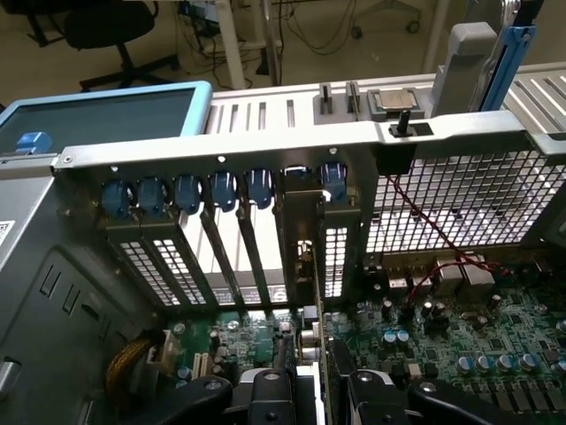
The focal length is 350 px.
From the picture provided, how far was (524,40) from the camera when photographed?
30.6 cm

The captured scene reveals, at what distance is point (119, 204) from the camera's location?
0.19 metres

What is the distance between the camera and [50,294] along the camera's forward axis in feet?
0.53

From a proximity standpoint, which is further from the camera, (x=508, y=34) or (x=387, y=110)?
(x=387, y=110)

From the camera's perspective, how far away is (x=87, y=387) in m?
0.18

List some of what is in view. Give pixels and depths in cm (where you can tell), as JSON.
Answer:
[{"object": "perforated slot covers", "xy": [335, 262], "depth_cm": 22.6}, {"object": "gpu", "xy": [320, 363]}]

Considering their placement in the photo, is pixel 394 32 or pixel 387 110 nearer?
pixel 387 110

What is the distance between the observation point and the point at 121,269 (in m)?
0.22

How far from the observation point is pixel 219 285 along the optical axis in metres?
0.28

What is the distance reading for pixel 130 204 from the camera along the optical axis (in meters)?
0.20

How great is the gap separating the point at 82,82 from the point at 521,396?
2.87 m

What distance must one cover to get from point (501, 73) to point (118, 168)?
13.89 inches

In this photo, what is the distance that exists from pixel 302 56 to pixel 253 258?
8.087ft

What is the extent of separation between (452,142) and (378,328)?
0.485 ft

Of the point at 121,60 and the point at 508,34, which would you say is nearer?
the point at 508,34

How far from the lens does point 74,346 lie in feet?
0.57

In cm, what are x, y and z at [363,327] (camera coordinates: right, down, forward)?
(6.0, 8.2, 25.7)

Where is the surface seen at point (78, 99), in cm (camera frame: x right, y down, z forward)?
(-29.0, -16.6, 49.0)
